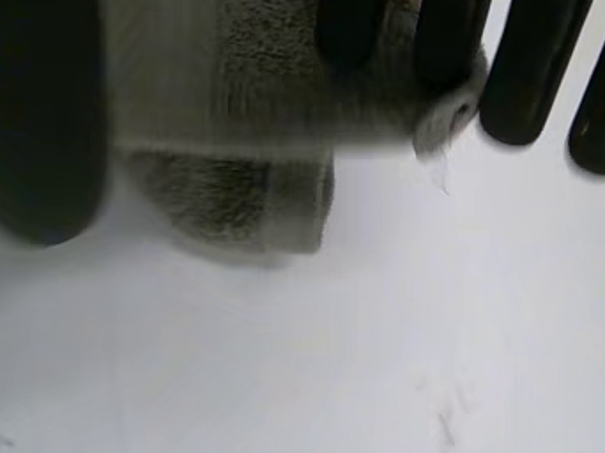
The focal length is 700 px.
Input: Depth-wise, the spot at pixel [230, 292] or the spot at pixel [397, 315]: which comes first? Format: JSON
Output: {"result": "spot at pixel [230, 292]"}
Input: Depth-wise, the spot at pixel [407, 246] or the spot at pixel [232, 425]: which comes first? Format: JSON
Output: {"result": "spot at pixel [232, 425]"}
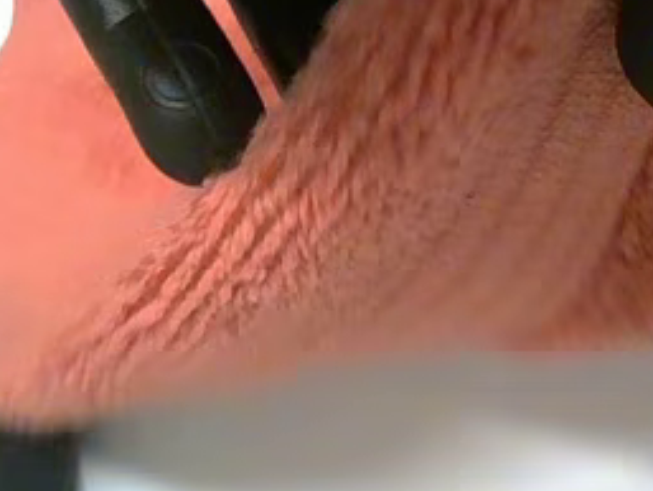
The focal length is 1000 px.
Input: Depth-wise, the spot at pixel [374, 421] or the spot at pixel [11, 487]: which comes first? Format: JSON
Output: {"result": "spot at pixel [374, 421]"}
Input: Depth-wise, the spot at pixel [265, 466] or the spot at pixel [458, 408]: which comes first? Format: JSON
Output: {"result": "spot at pixel [458, 408]"}
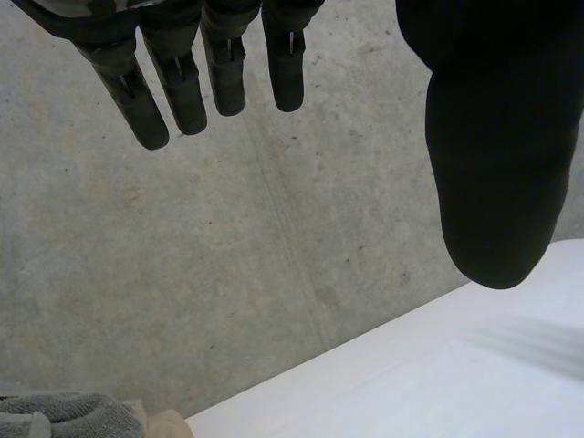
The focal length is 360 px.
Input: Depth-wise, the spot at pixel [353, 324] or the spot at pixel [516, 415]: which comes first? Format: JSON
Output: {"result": "spot at pixel [516, 415]"}
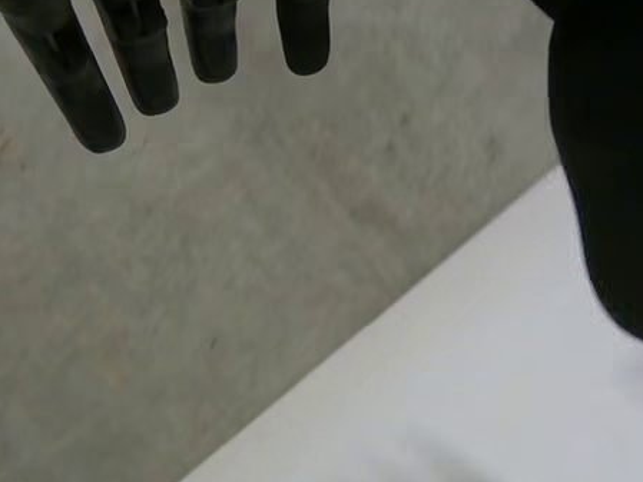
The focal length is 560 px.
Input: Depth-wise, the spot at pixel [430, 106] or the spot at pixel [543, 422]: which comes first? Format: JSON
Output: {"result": "spot at pixel [543, 422]"}
